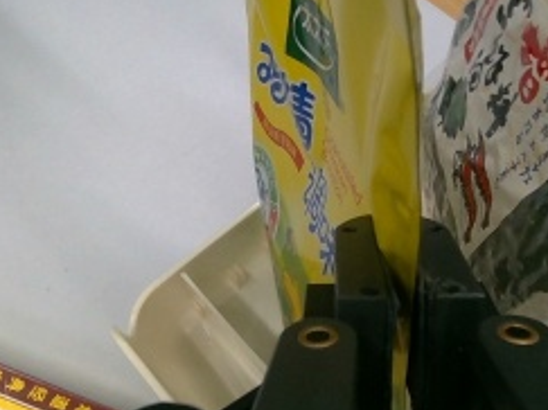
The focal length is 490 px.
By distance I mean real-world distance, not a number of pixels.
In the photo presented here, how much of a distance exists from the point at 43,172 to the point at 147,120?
0.071 m

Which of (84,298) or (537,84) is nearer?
(537,84)

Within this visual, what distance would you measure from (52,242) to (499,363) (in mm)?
288

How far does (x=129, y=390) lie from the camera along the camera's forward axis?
26.2 centimetres

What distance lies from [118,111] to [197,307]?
0.539 feet

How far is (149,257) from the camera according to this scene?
29.9 cm

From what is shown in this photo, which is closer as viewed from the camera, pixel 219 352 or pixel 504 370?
pixel 504 370

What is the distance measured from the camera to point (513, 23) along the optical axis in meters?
0.173

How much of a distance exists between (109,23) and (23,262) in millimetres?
194

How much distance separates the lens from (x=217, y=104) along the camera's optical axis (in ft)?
1.169

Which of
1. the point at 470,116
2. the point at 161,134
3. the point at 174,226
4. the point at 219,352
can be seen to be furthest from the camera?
the point at 161,134

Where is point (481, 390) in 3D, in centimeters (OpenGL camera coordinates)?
(3.1, -2.8, -6.8)

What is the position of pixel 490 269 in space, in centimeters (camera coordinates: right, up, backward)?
(8.3, -2.5, -17.7)

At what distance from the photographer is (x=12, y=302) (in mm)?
285

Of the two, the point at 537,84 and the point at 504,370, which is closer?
the point at 504,370

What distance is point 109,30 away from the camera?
38.8cm

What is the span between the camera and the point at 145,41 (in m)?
0.385

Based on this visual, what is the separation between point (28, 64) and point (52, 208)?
0.120 meters

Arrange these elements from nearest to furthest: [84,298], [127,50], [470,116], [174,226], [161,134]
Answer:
1. [470,116]
2. [84,298]
3. [174,226]
4. [161,134]
5. [127,50]

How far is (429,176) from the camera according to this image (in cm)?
23.7

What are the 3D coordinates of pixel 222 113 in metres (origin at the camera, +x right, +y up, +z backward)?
(-0.034, 0.063, -0.353)

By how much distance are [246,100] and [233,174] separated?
64 mm

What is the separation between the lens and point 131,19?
0.395m
